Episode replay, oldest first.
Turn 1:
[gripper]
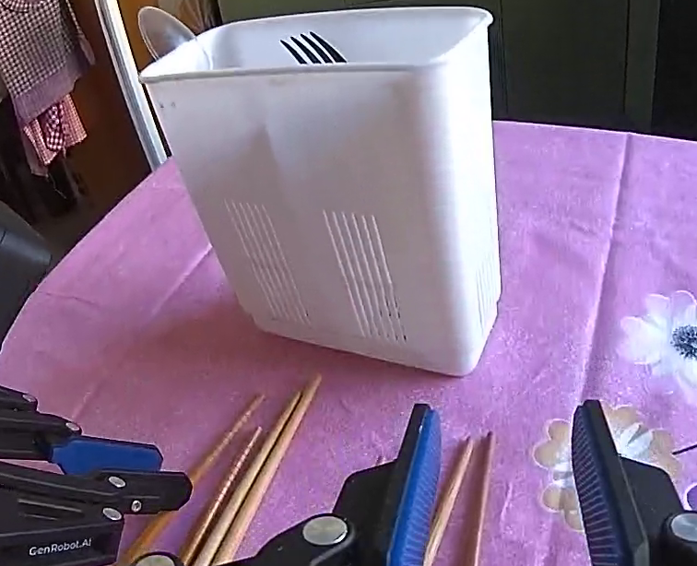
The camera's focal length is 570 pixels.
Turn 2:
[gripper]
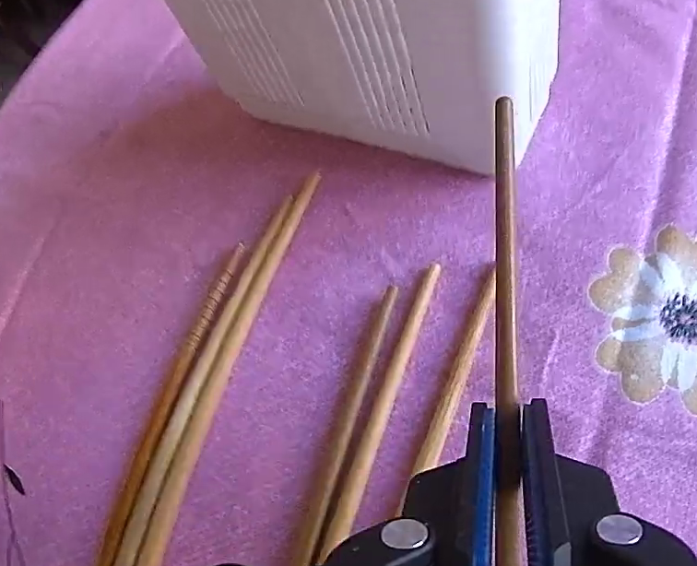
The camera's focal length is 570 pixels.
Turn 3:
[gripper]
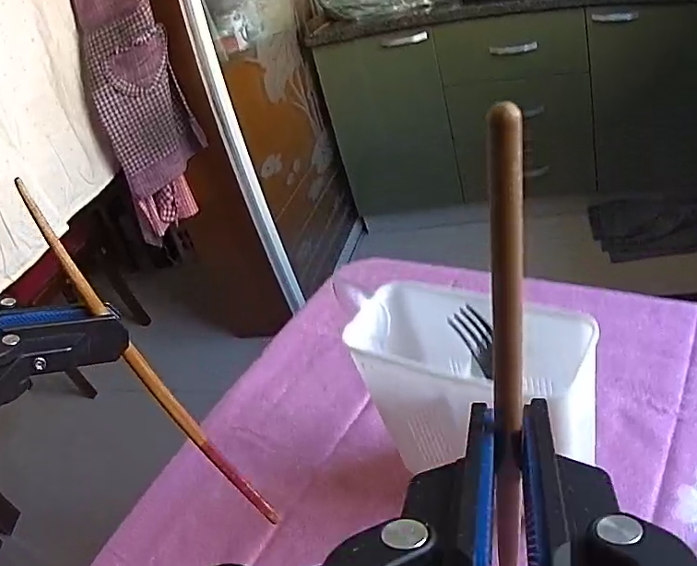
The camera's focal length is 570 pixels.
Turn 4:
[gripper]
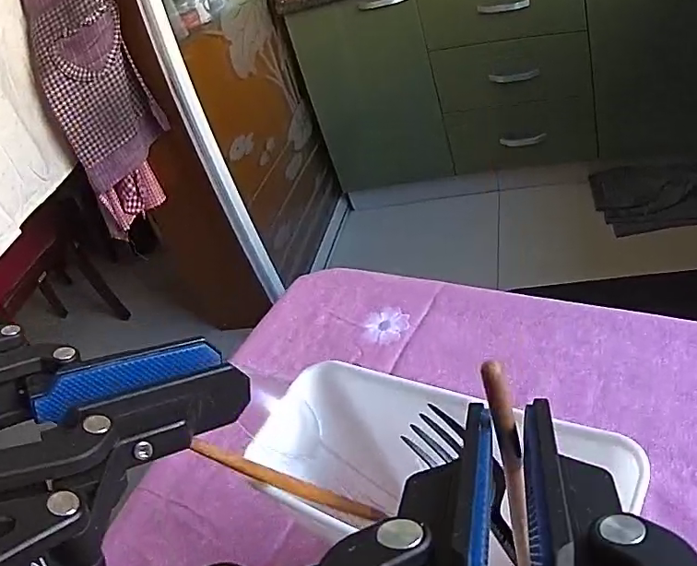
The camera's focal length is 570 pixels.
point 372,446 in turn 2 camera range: 174 millimeters
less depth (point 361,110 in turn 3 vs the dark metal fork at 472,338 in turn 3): The dark metal fork at 472,338 in turn 3
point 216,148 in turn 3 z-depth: 1415 millimeters
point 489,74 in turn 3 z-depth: 1660 millimeters
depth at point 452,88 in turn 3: 1725 millimeters
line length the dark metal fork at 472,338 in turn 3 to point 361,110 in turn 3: 1640 millimeters
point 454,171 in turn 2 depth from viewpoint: 209 millimeters
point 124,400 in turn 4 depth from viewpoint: 138 millimeters
